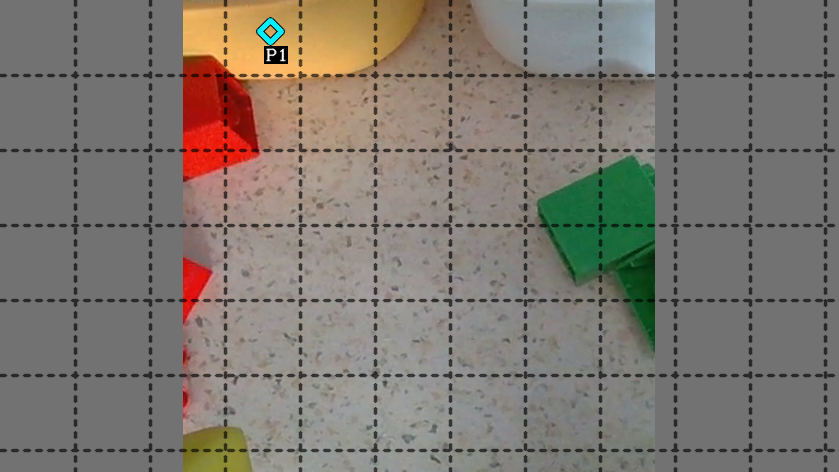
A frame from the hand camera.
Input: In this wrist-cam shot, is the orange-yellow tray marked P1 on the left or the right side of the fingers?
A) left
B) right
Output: A
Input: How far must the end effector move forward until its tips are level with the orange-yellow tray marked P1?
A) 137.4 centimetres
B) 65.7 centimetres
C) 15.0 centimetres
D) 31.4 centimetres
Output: C
